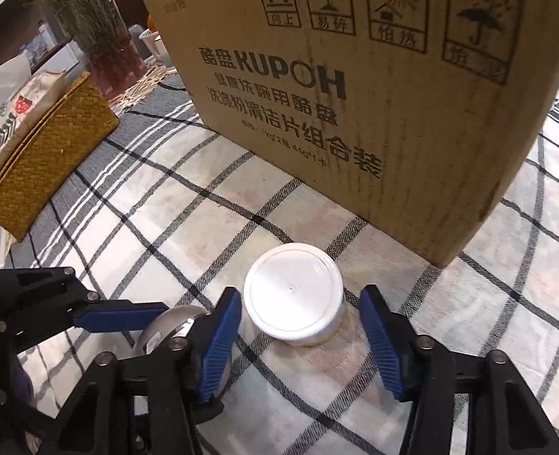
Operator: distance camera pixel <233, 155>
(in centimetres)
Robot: It's 20.6cm away.
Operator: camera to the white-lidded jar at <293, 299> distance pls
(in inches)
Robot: It's roughly 3.8in from the lens.
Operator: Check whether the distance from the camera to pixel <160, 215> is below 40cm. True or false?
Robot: True.
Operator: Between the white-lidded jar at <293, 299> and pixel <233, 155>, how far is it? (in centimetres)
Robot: About 14.5cm apart.
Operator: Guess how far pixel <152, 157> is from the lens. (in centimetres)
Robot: 23.8cm from the camera.
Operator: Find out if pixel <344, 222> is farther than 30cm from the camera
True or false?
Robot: False.
